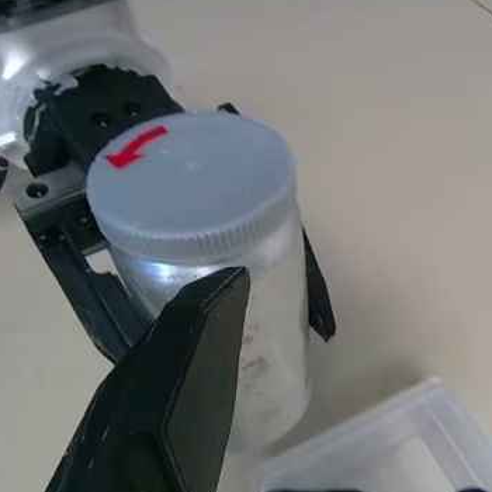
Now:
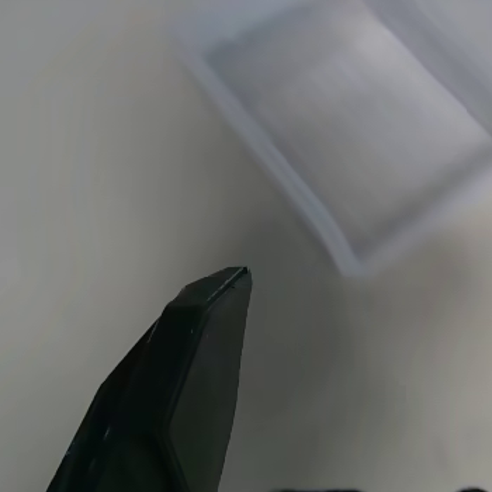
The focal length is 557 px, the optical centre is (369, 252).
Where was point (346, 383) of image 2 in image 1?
out of view
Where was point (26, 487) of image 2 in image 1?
out of view
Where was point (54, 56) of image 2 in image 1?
hidden
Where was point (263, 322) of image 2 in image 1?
out of view
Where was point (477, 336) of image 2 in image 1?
out of view
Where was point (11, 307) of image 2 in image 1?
out of view
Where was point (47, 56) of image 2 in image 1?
hidden
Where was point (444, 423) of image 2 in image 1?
out of view
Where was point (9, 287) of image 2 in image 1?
out of view
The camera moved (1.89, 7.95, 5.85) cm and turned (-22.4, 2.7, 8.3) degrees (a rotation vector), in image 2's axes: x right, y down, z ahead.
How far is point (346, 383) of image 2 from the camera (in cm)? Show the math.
In image 1: out of view, so can't triangulate
Depth by eye ≈ 20.2 cm
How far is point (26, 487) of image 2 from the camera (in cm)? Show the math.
In image 1: out of view, so can't triangulate
Depth by eye ≈ 18.6 cm
